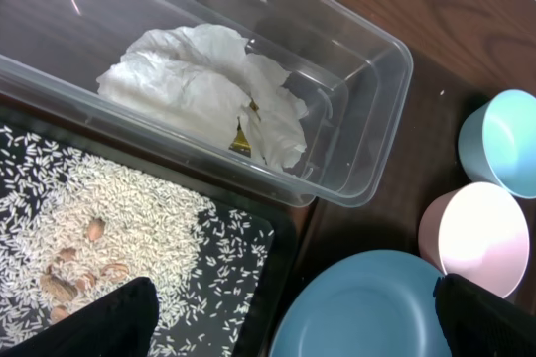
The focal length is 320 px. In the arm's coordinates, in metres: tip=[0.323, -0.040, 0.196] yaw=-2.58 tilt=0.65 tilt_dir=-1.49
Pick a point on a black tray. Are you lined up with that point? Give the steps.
Black tray: at (255, 331)
Going straight down, the gripper lands at: (217, 239)
Gap right in the image ≈ 0.036 m
Gap up in the image ≈ -0.082 m
Image right, in the arm's axes = (cos(yaw), sin(yaw)) = (cos(-2.58), sin(-2.58)) = (-0.846, -0.533)
Image up, in the arm's axes = (-sin(yaw), cos(yaw)) = (0.533, -0.846)
Move = gap right × image right + gap up × image up = 0.036 × (-0.846, -0.533) + (-0.082) × (0.533, -0.846) = (-0.074, 0.050) m
New position = tip + move = (0.323, -0.040) + (-0.074, 0.050) = (0.249, 0.010) m
Distance to move = √((-0.074)² + 0.050²) = 0.089 m
Lined up (within 0.02 m)? 0.089 ≥ 0.02, so no
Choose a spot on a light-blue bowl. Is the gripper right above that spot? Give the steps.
Light-blue bowl: at (508, 143)
Going straight down, the gripper lands at: (217, 239)
Gap right in the image ≈ 0.343 m
Gap up in the image ≈ 0.113 m
Image right, in the arm's axes = (cos(yaw), sin(yaw)) = (cos(-2.58), sin(-2.58)) = (-0.846, -0.533)
Image up, in the arm's axes = (-sin(yaw), cos(yaw)) = (0.533, -0.846)
Move = gap right × image right + gap up × image up = 0.343 × (-0.846, -0.533) + 0.113 × (0.533, -0.846) = (-0.230, -0.278) m
New position = tip + move = (0.323, -0.040) + (-0.230, -0.278) = (0.093, -0.318) m
Distance to move = √((-0.230)² + (-0.278)²) = 0.361 m
Lined up (within 0.02 m)? 0.361 ≥ 0.02, so no
